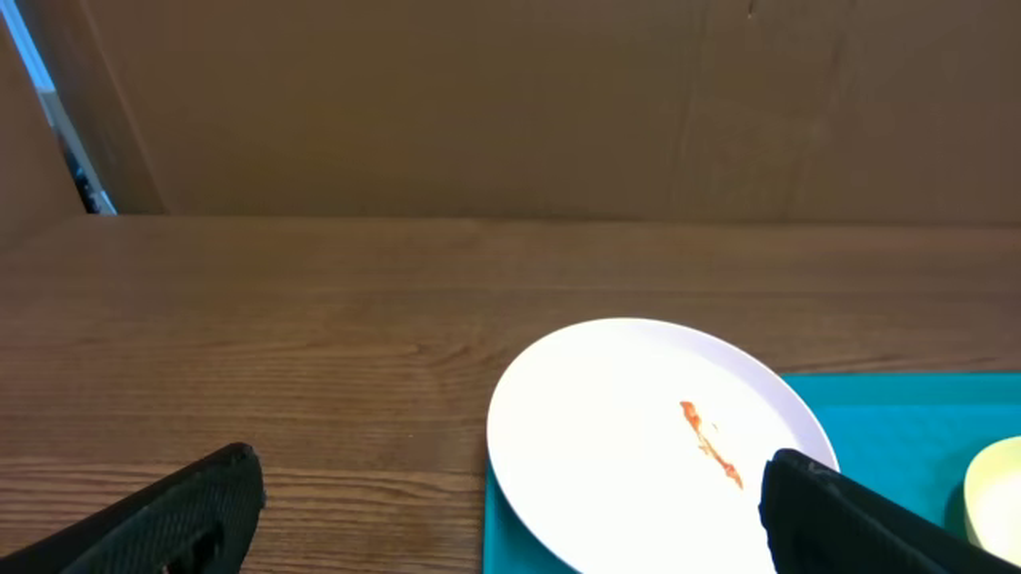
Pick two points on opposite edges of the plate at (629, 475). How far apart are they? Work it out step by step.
True span ≈ 18.0 cm
Edges: (488, 446), (830, 446)
Apparent span = 830 − 488 = 342 px
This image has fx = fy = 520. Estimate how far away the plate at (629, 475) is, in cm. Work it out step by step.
Depth = focal length × true span ÷ apparent span = 520 × 18.0 ÷ 342 = 27.4 cm
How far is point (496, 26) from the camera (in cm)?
50.3
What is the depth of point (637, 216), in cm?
60.9
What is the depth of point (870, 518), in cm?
6.8
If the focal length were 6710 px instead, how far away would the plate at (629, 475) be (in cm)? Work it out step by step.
Depth = focal length × true span ÷ apparent span = 6710 × 18.0 ÷ 342 = 353.2 cm
